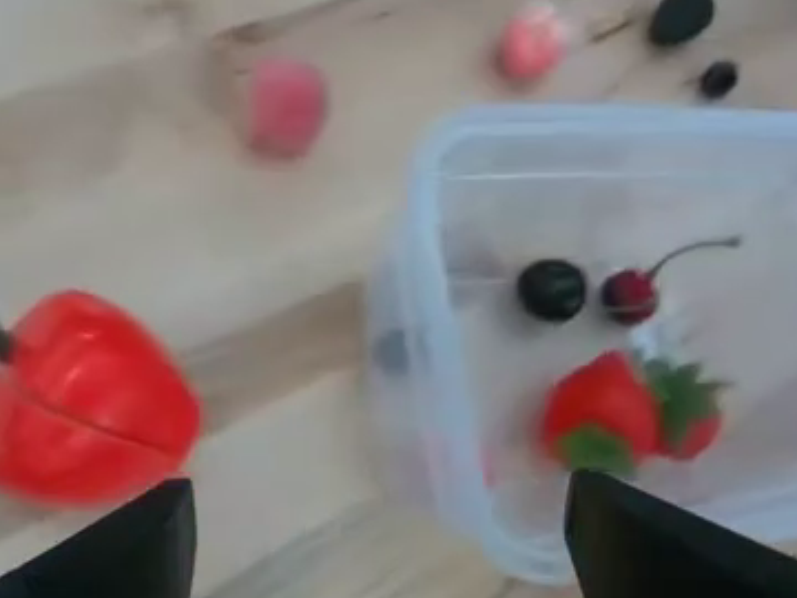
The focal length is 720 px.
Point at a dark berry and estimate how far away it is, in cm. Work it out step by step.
Position in the image: (552, 289)
Endpoints: (516, 291), (585, 291)
Apparent size = 585 - 516 = 69 px
Real size ≈ 2.4 cm
Depth = focal length × real size / apparent size = 720 × 2.4 / 69 = 25.0 cm
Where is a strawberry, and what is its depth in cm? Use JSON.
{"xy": [620, 408], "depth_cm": 23.6}
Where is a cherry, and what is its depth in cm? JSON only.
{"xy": [634, 293], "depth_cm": 27.4}
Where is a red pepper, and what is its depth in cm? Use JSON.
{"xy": [78, 399], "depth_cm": 17.6}
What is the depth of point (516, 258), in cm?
27.9
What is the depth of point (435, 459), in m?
0.18
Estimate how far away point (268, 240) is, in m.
0.25
